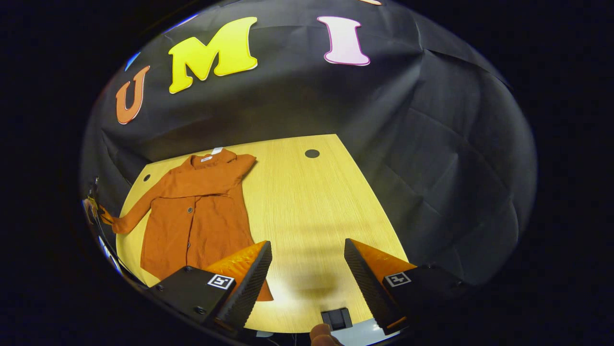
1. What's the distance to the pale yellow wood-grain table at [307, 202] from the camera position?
425 millimeters
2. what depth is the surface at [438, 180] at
492 millimeters
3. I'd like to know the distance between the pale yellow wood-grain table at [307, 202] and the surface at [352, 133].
466 millimeters
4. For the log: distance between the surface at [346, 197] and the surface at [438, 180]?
459 millimeters
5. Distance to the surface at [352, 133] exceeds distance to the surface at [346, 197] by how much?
257 millimeters
